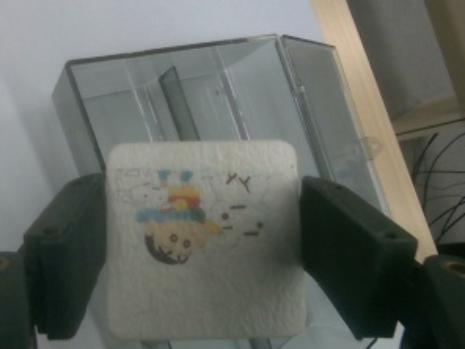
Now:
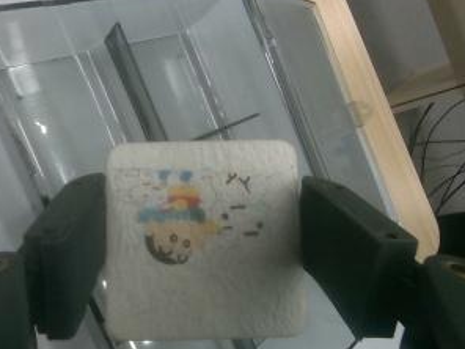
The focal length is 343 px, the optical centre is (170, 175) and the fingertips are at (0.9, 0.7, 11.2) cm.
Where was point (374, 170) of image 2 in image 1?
[381, 200]
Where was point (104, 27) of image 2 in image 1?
[160, 69]
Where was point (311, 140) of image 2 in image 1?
[327, 163]
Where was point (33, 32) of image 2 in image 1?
[109, 74]
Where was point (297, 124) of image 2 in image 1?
[314, 148]
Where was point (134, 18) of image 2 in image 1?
[186, 62]
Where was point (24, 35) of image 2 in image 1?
[104, 76]
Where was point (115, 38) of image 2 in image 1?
[169, 78]
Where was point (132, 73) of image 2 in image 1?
[179, 104]
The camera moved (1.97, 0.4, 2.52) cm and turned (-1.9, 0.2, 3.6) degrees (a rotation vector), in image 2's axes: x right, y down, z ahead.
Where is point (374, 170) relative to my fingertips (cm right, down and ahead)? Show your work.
Match in image 1: (381, 200)
Lens distortion: small
Corrected for the turn = (381, 200) rotated by (1.9, -0.2, -3.6) degrees = (380, 175)
Disparity in x = 380 − 374 = 6 px, too small to triangulate
Estimated depth ≈ 26.1 cm
Right of the camera ≈ 15.7 cm
Down from the camera ≈ -0.4 cm
Offset = (right, down, depth) − fingertips = (15.7, -0.4, 26.1) − (0.9, 0.7, 11.2) = (14.8, -1.1, 14.9) cm
Would the fingertips close on that exact spot? no
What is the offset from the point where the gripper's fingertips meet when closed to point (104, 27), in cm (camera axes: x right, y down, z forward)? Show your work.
Match in image 1: (160, 69)
Lens distortion: small
Corrected for the turn = (160, 69) rotated by (1.9, -0.2, -3.6) degrees = (152, 57)
Disparity in x = 152 − 104 = 48 px
Pixels from centre = 152 − 170 = -18 px
Depth = (focal length × move right − pixels from centre × move ahead) / disparity = (343 × 1.97 − (-18) × 2.52) / 48 = (675.71 − (-45.36)) / 48 = 721.07 / 48 = 15.0 cm
Right of the camera = (x − centre x) × depth / focal length = (104 − 170) × 15.0 / 343 = -2.9 cm
Down from the camera = (y − centre y) × depth / focal length = (27 − 175) × 15.0 / 343 = -6.5 cm
Offset = (right, down, depth) − fingertips = (-2.9, -6.5, 15.0) − (0.9, 0.7, 11.2) = (-3.8, -7.2, 3.8) cm
Would the fingertips close on that exact spot? no
